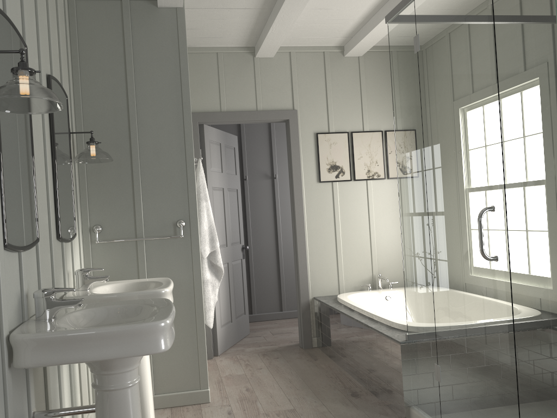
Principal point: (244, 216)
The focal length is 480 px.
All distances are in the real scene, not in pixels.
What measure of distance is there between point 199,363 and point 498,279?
1995mm

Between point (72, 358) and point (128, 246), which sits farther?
point (128, 246)

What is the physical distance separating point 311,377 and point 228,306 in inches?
48.7

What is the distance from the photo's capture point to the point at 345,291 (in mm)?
4494

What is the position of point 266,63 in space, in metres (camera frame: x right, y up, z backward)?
(0.20, 1.40, -4.40)

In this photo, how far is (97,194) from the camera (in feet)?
10.4

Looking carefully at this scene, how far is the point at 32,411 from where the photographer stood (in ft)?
5.95

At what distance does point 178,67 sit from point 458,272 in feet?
7.13

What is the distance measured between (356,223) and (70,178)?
2.71 m

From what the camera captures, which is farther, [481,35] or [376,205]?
[376,205]

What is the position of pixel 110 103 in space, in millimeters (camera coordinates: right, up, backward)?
(-892, 751, -3186)

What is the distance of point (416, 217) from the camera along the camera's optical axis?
261 cm

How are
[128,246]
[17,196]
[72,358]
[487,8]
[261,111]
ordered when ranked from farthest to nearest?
[261,111] → [128,246] → [487,8] → [17,196] → [72,358]

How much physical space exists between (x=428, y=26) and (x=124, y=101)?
6.25 ft

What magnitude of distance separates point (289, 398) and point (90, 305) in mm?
1721

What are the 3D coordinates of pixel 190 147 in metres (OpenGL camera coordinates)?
(-0.37, 0.47, -3.26)

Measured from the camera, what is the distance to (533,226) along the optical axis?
5.83 feet

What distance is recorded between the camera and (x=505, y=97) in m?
1.88

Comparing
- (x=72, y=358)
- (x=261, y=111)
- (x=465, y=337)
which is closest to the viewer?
(x=72, y=358)

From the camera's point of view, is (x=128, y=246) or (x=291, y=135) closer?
(x=128, y=246)

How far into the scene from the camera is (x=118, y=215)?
3186 mm

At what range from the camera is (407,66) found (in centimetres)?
261

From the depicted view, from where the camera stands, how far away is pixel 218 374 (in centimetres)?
383
